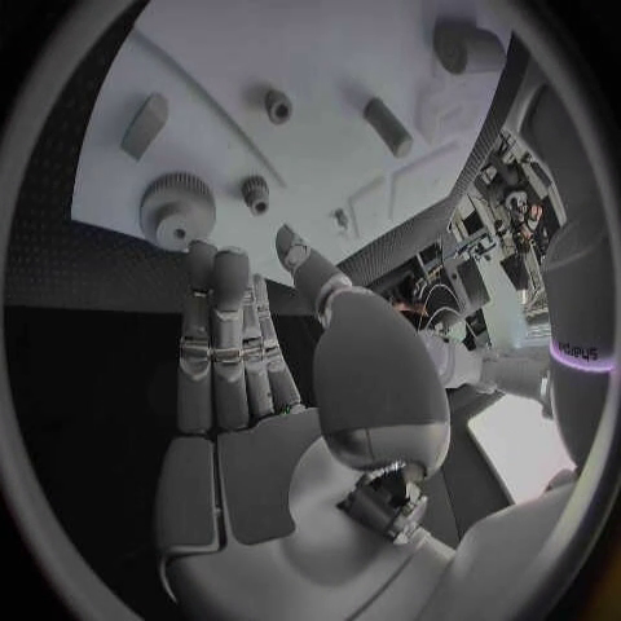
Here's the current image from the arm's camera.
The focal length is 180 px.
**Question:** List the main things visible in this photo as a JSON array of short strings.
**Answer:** ["robot hand", "large gear", "small gears", "pegs", "white board", "robot arm", "cables"]

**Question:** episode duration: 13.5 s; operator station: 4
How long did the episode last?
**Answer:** The episode lasted 13.5 seconds.

**Question:** How far into the scene is the large gear at pixel <176, 211>, counting from the camera in centimetres?
**Answer:** 9.2

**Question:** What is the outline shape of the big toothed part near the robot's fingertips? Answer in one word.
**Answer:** Round

**Question:** I'd like to know the distance between the small gear at pixel <255, 193> and the large gear at pixel <176, 211>. [centimetres]
**Answer:** 6.1

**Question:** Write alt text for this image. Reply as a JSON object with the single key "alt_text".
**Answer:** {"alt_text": "Fisheye view from a robot's wrist showing a grey robotic hand reaching towards gears and pegs on a pale board."}

